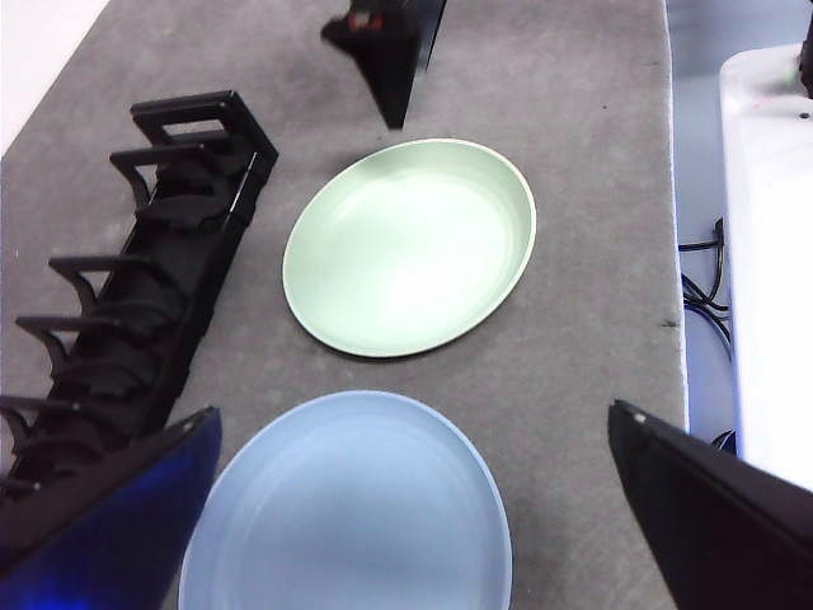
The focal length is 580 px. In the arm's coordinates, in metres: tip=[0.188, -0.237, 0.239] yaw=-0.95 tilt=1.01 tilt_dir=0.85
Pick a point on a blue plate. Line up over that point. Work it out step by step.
Blue plate: pixel (346, 507)
Spot straight below the gripper: (562, 585)
Gap right in the image ≈ -0.124 m
Gap up in the image ≈ 0.050 m
Image right, in the arm's axes = (cos(yaw), sin(yaw)) = (cos(-0.95), sin(-0.95)) = (0.582, -0.813)
Image up, in the arm's axes = (-sin(yaw), cos(yaw)) = (0.813, 0.582)
Move = gap right · image right + gap up · image up = -0.124 · (0.582, -0.813) + 0.050 · (0.813, 0.582) = (-0.032, 0.130) m
New position = tip + move = (0.188, -0.237) + (-0.032, 0.130) = (0.156, -0.107) m
Length of the move = √((-0.032)² + 0.130²) = 0.134 m
Lined up before moving (within 0.02 m)? 0.134 ≥ 0.02, so no
